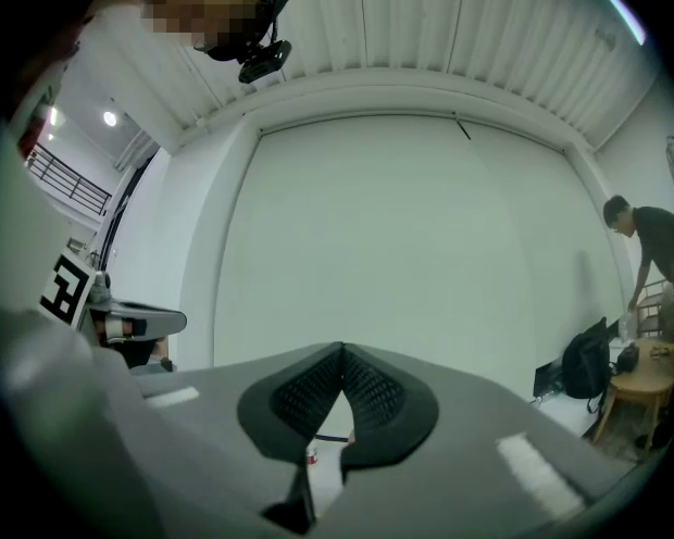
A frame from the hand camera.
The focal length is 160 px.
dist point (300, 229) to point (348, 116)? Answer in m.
1.067 meters.

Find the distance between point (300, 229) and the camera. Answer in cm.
81.3 centimeters.

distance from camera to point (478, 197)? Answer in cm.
68.7 centimeters.

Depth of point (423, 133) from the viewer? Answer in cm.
86.0 centimeters.

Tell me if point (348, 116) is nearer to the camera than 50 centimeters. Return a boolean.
False

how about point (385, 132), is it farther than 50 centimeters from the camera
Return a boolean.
True

